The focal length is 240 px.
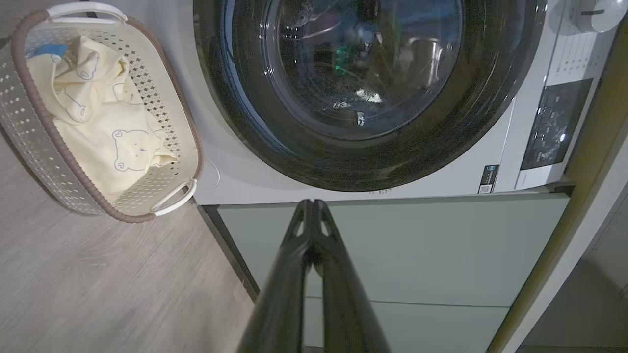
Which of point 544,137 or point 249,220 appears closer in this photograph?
point 544,137

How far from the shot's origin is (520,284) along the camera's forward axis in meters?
0.57

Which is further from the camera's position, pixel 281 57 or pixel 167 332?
pixel 167 332

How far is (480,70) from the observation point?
335 millimetres

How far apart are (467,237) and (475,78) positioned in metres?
0.35

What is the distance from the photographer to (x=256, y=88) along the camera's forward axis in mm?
415

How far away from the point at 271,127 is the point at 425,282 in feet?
1.89

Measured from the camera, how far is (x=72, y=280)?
0.38 meters

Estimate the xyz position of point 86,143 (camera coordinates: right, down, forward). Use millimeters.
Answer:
(-336, -41, 342)

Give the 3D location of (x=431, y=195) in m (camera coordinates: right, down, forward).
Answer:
(0.239, 0.049, 0.480)

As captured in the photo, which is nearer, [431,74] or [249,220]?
[431,74]

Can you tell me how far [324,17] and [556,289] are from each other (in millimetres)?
777

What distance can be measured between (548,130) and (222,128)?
1.939ft

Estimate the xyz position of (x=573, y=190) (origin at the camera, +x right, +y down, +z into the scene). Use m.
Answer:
(0.490, 0.037, 0.423)

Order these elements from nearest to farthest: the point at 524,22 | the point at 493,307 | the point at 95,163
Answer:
the point at 524,22
the point at 95,163
the point at 493,307

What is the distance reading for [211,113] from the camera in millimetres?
482

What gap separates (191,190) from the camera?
17.50 inches

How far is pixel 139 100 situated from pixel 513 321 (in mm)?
1077

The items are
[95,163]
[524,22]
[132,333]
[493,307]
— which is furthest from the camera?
[493,307]

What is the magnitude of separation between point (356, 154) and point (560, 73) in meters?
0.33

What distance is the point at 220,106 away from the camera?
1.393 ft

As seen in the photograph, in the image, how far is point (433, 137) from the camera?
396 mm

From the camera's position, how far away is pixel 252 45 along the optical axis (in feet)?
1.29
